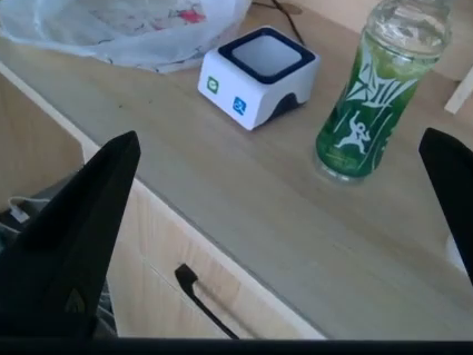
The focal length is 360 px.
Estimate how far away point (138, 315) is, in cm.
69.2
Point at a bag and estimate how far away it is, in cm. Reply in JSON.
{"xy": [135, 11], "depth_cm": 59.1}
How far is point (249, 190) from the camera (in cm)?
37.6
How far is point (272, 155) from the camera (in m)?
0.414
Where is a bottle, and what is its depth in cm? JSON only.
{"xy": [404, 43], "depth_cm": 27.6}
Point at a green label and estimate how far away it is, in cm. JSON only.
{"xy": [386, 72], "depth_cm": 29.5}
